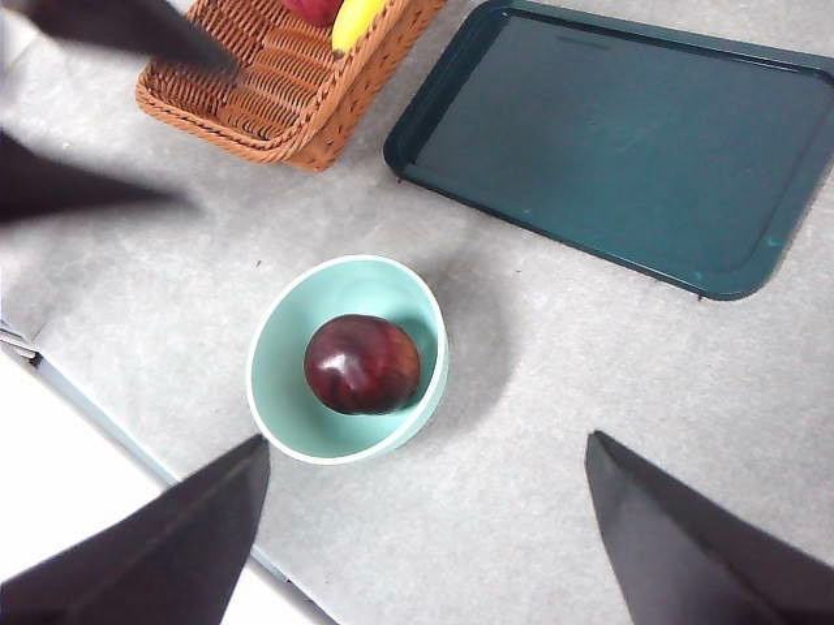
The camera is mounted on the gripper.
Is the gripper to the left of the bowl located at (x=280, y=350) in the image? no
So how far away from us is the bowl located at (x=280, y=350) in this picture? 0.348 meters
